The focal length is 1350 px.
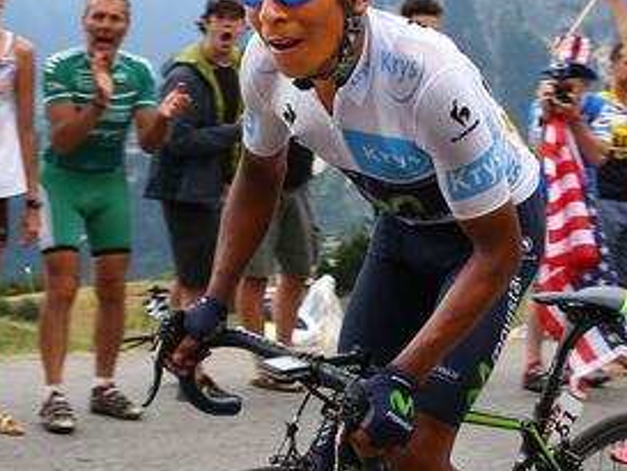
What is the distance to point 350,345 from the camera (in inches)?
137

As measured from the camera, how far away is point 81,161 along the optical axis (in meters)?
7.18

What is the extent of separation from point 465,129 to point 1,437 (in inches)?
171

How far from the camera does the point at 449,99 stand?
297 centimetres

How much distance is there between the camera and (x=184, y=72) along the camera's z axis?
7746 mm

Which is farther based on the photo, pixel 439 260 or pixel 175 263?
pixel 175 263

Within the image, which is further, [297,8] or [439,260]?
[439,260]

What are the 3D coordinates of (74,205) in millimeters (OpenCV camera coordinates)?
(-1229, -152, 7207)

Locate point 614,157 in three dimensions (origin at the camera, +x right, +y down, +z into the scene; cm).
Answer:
(197, -52, 876)

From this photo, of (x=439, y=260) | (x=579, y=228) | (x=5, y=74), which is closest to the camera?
(x=439, y=260)

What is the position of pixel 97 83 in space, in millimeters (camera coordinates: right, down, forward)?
(-1079, -762, 7026)

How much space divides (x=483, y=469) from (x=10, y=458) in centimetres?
218

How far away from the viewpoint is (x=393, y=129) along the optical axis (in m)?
3.05

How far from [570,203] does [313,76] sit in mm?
5463

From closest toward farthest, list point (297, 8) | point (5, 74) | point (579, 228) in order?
point (297, 8) → point (5, 74) → point (579, 228)

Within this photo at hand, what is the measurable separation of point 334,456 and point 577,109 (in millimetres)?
5685

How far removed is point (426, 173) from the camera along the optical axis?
3.17 metres

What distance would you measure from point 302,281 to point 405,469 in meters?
5.32

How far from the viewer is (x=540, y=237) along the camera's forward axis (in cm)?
352

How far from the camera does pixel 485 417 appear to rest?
348 centimetres

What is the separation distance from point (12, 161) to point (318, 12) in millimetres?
4250

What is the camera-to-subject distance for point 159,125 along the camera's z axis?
7422mm
